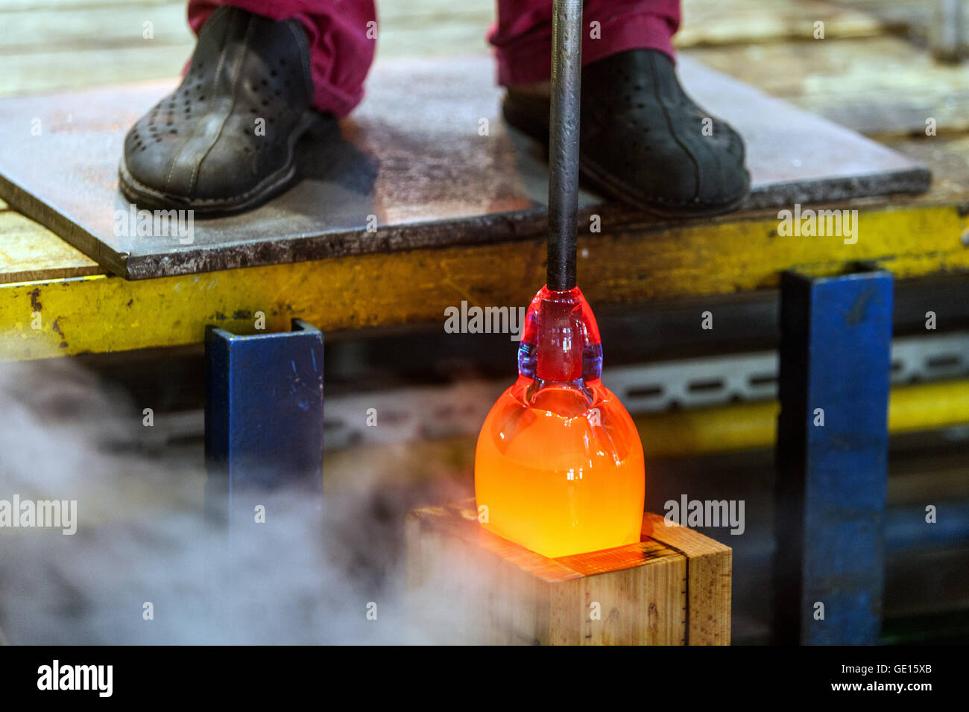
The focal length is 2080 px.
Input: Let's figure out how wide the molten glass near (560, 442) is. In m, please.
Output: It measures about 0.108 metres.
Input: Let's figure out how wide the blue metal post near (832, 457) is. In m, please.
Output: It measures about 0.094 metres.
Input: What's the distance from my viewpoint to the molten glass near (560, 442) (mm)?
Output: 1394 millimetres from the camera.
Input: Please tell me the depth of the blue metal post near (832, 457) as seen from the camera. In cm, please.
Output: Somewhere near 180.8 centimetres.
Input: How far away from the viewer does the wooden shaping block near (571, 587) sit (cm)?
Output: Roughly 138.3 centimetres.
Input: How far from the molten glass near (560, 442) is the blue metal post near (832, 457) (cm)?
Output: Estimated: 48.5 centimetres.
